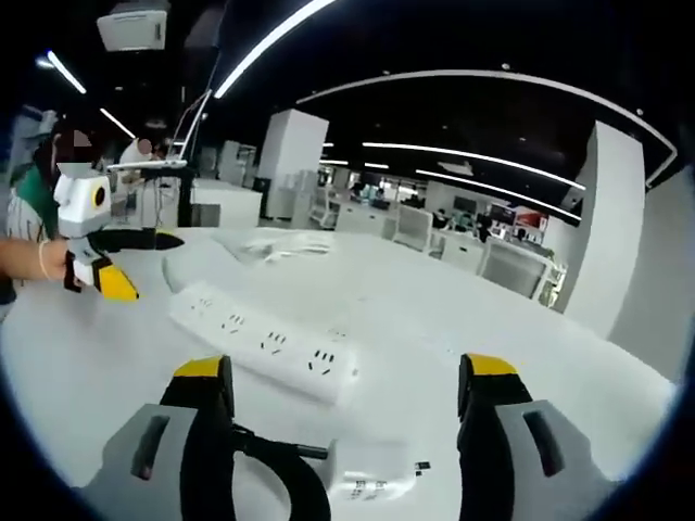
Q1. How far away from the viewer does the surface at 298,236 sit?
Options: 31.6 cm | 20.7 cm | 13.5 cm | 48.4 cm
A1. 48.4 cm

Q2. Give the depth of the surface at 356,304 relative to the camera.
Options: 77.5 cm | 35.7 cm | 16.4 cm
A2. 35.7 cm

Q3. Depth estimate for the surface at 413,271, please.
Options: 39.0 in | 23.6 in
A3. 23.6 in

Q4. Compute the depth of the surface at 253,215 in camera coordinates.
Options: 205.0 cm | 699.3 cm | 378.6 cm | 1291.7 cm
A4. 205.0 cm

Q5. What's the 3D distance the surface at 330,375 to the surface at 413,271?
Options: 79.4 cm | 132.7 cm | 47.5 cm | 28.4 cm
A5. 47.5 cm

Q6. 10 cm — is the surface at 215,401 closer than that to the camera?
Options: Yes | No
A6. Yes

